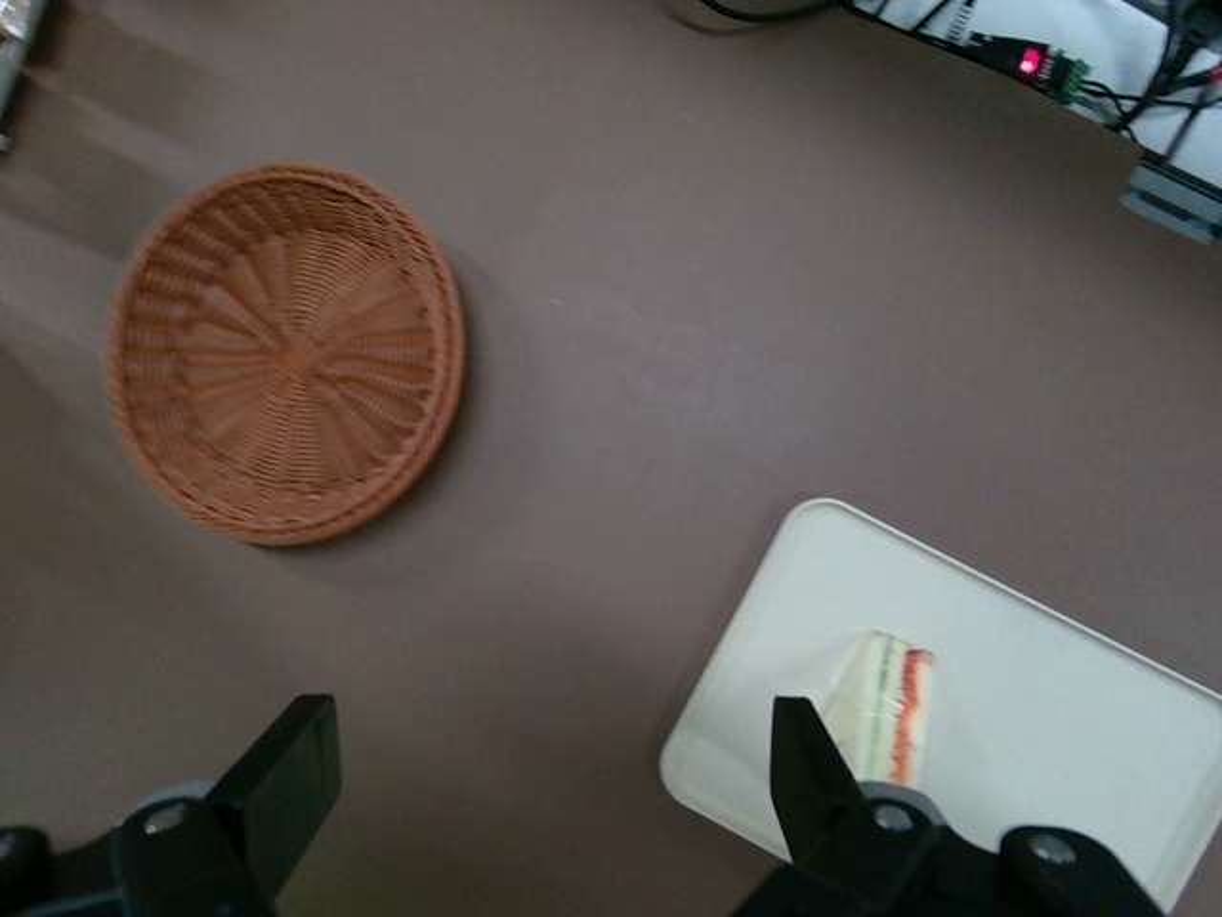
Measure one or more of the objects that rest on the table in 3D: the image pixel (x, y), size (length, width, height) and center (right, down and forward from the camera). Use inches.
- brown wicker basket: [287, 356], [11.1, 11.1, 2.4], [-9.8, -3.1, 23.4] in

